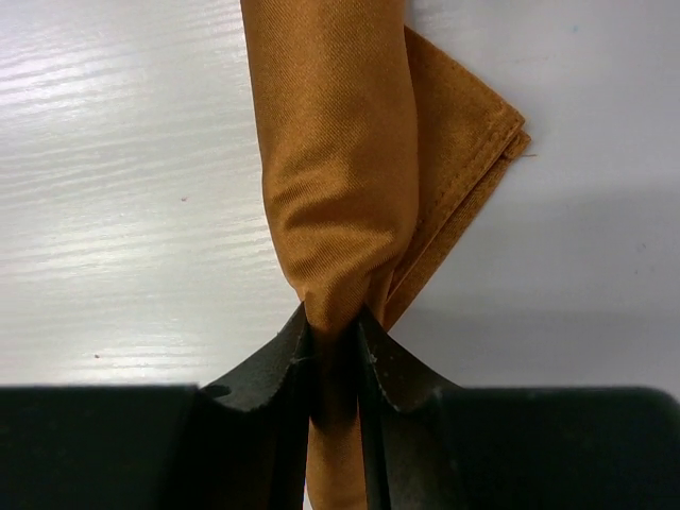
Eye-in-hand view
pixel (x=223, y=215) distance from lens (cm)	15.7
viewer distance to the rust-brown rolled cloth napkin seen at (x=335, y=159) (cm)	10.9
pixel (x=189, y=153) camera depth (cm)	15.3
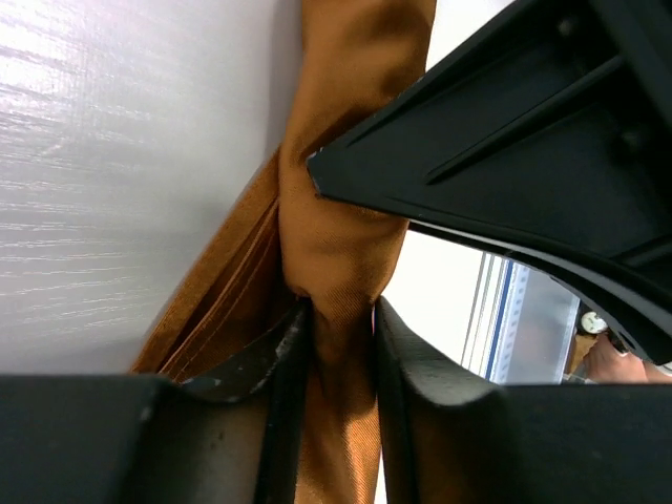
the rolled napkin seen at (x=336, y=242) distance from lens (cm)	12.4
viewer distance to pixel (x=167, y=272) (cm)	10.9
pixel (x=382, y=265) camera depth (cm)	13.0
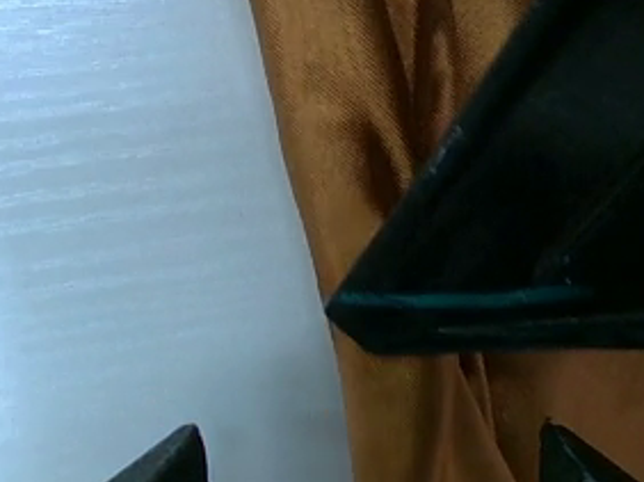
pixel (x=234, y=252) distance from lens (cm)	16.4
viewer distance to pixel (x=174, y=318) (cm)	16.2
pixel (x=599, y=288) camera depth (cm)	12.4
